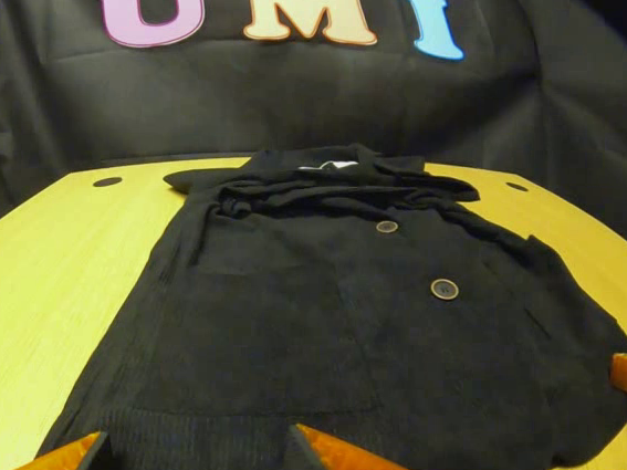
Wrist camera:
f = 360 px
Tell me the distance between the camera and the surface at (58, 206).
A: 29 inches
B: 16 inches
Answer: B
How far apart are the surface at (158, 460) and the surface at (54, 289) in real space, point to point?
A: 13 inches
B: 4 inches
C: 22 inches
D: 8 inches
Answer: D
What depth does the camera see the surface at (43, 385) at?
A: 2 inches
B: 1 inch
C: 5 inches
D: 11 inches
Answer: C
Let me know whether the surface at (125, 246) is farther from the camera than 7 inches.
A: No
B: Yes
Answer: B
